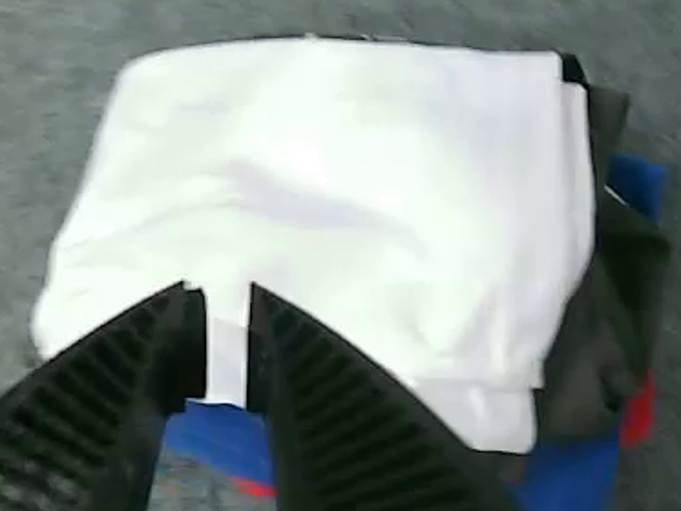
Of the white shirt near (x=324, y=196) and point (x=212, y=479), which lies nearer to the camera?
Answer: the white shirt near (x=324, y=196)
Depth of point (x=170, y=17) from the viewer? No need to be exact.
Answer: 38 centimeters
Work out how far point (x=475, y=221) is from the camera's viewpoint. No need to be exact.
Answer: 25 centimeters
